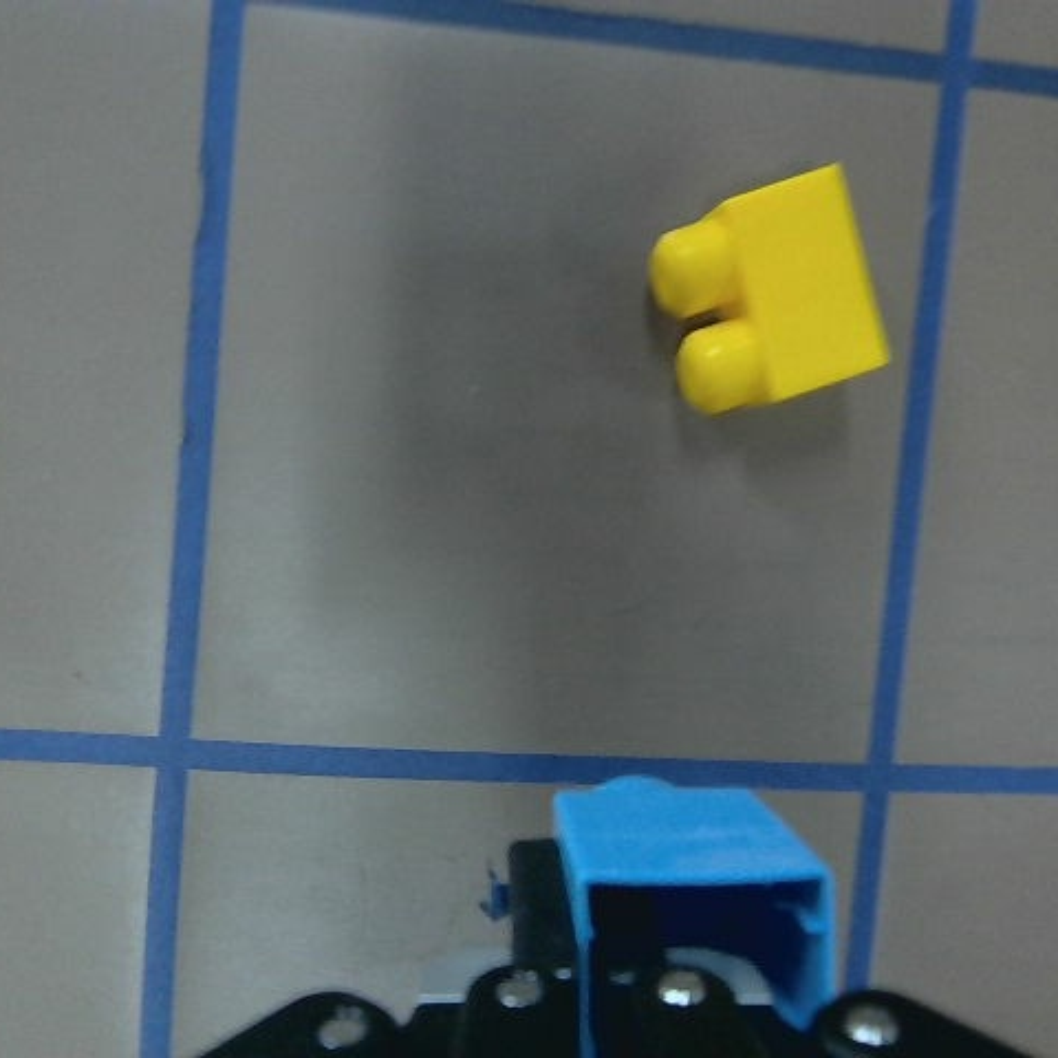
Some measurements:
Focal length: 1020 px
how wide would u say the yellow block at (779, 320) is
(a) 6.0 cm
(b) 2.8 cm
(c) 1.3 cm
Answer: a
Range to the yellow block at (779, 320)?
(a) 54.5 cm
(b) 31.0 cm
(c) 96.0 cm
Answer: b
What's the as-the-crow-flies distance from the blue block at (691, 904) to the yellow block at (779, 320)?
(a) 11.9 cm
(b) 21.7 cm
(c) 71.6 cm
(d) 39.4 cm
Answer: b
